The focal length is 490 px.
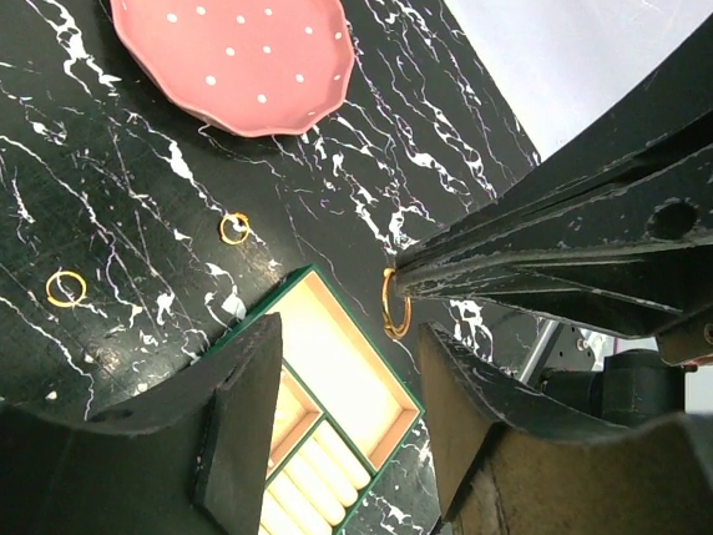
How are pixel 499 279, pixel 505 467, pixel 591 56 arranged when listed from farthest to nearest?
1. pixel 591 56
2. pixel 499 279
3. pixel 505 467

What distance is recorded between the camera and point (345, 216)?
16.50 inches

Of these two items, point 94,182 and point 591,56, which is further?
point 591,56

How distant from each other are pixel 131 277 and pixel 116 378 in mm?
64

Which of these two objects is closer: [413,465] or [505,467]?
[505,467]

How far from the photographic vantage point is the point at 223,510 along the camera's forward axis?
83 millimetres

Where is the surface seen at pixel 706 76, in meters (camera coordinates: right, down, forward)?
(0.072, -0.039, 0.099)

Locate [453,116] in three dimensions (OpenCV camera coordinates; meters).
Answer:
(0.104, -0.163, 0.523)

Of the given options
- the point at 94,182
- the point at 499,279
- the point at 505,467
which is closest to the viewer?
the point at 505,467

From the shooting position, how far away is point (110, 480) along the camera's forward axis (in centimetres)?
5.0

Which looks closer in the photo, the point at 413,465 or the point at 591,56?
the point at 413,465

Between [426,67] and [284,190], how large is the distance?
23.5 cm

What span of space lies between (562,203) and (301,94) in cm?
32.4

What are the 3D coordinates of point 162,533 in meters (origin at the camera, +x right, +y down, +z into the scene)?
(-0.025, 0.035, 0.063)

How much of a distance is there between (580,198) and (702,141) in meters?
0.027

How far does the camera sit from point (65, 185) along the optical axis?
0.301m

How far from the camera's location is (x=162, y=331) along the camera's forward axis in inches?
12.54

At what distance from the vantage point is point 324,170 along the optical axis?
41.5 cm

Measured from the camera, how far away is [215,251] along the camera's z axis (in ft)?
1.141

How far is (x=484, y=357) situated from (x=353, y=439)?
17.5cm

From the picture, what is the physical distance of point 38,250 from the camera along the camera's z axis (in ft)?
0.941

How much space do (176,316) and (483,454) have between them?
0.932ft

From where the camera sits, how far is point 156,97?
1.128 ft
